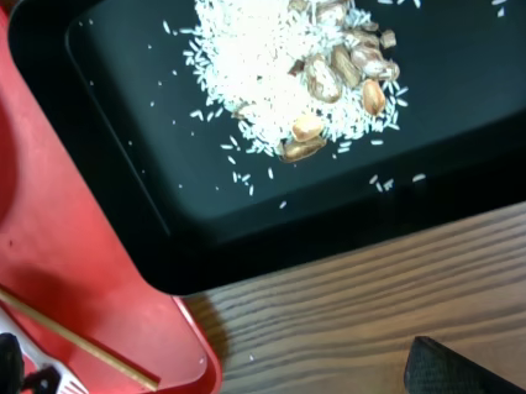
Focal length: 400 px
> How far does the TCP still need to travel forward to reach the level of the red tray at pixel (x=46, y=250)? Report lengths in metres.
0.196 meters
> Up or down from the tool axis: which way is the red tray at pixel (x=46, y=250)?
down
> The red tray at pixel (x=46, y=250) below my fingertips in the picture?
no
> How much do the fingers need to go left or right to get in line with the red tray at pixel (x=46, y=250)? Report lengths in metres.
0.131 meters left
